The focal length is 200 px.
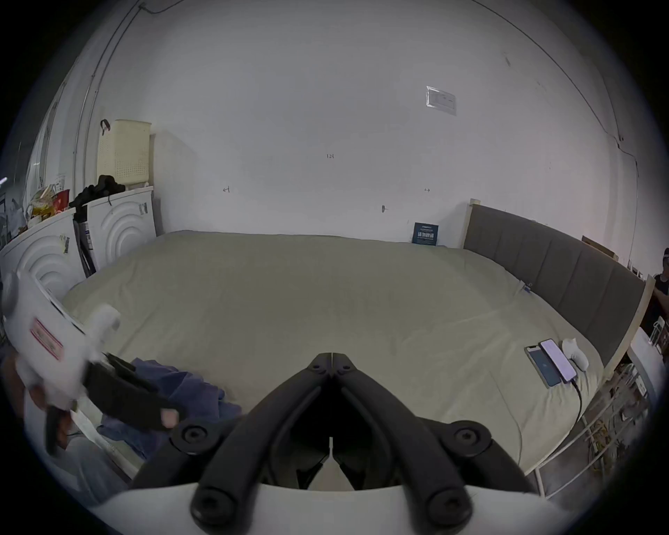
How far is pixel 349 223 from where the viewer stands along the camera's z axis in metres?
1.180

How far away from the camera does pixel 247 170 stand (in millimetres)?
1035

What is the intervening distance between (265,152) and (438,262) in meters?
1.113

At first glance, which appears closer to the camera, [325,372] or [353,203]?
[325,372]

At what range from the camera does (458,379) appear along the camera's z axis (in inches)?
11.57

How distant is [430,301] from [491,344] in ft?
0.716

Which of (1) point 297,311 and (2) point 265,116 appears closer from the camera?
(1) point 297,311

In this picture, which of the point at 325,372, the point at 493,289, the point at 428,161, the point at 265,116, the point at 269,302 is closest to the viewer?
the point at 325,372

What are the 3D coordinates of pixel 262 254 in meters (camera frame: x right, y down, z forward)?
(-0.298, -0.057, 0.785)

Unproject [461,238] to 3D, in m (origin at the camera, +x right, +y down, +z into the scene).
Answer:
(0.885, -0.206, 1.200)

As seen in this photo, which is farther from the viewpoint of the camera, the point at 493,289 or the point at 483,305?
the point at 493,289

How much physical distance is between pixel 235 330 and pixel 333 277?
353 mm

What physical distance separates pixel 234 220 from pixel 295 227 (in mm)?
410

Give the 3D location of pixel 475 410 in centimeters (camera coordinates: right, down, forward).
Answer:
(24.4, 24.7, 22.5)

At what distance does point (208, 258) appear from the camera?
70.2 centimetres

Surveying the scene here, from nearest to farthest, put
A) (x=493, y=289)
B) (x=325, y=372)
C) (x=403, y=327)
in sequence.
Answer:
(x=325, y=372), (x=403, y=327), (x=493, y=289)

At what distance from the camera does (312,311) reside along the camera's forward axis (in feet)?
1.531

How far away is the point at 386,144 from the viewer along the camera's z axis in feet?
3.238

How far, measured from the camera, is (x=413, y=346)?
380mm

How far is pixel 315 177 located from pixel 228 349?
1.012 meters

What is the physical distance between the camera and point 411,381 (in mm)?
300

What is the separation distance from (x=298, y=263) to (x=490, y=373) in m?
0.678

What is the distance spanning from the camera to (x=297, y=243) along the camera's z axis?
964 millimetres
